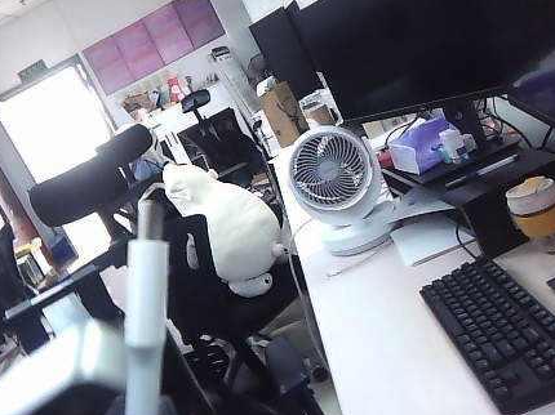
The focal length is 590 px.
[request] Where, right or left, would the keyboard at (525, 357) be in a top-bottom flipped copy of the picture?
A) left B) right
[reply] B) right
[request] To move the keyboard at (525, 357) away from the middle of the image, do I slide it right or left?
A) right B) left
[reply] A) right
